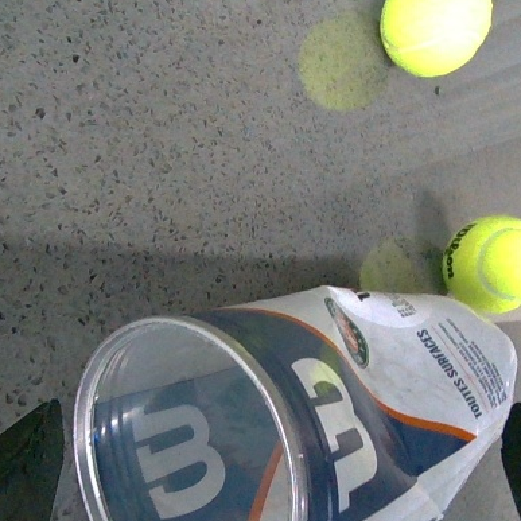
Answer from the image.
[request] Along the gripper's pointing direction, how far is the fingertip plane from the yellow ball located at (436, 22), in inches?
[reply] Approx. 11.2 in
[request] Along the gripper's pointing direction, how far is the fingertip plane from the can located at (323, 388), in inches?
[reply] Approx. 1.2 in
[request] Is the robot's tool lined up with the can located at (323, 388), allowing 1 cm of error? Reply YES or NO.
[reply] NO
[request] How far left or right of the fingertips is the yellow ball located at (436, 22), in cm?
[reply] 11.6 cm to the right
